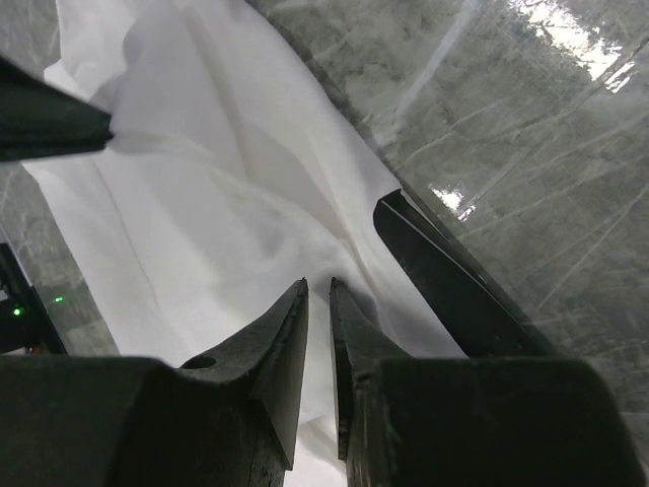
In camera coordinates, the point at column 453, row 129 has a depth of 4.4 inches.
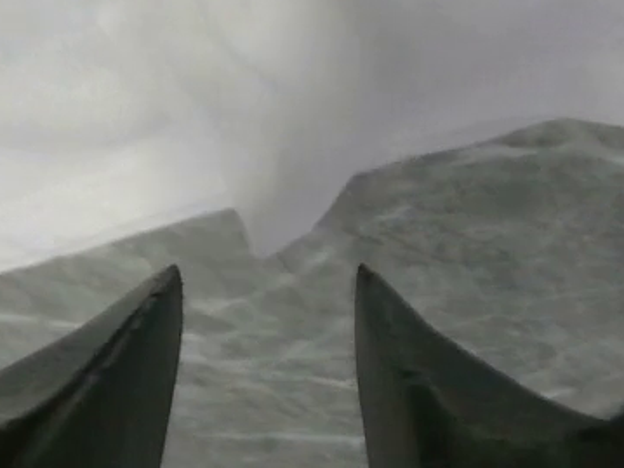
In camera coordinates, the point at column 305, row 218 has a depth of 7.6 inches.
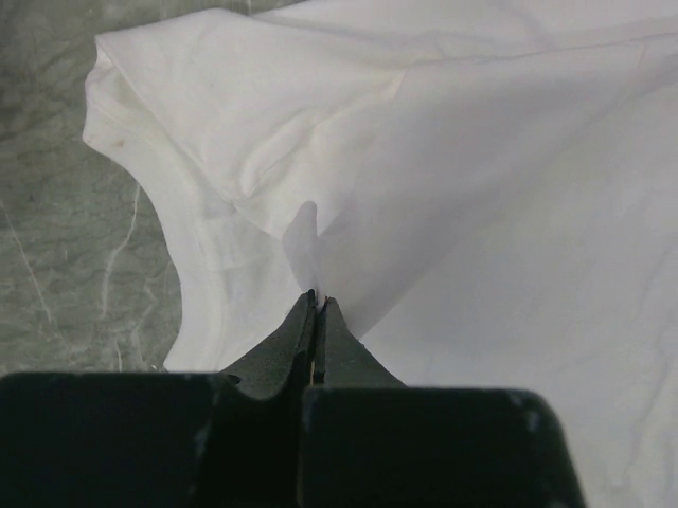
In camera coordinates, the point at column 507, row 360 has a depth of 10.1 inches.
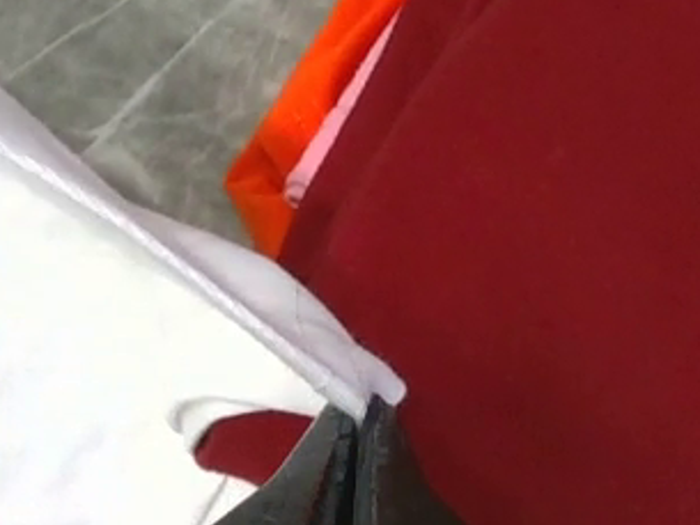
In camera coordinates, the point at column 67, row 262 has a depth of 9.1 inches.
